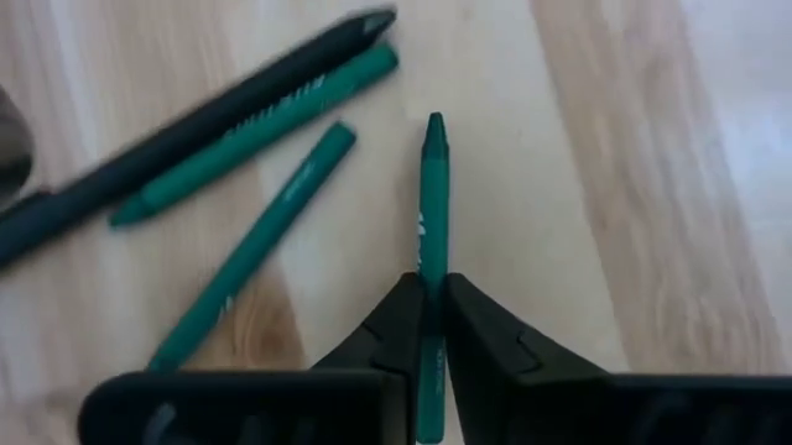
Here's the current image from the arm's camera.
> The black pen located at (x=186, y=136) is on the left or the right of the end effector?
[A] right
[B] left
[B] left
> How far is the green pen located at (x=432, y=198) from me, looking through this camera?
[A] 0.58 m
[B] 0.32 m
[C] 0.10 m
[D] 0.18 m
[C] 0.10 m
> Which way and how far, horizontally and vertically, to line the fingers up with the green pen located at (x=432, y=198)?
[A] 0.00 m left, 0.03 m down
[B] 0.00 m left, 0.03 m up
[B] 0.00 m left, 0.03 m up
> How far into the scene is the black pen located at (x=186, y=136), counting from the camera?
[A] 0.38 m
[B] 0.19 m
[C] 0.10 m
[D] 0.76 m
[C] 0.10 m
